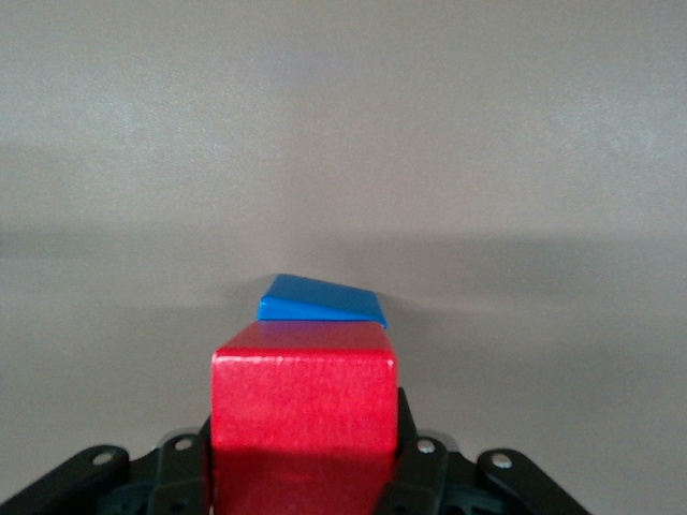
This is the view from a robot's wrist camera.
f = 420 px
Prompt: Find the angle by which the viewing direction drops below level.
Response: 81°

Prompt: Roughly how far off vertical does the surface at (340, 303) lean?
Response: 2°

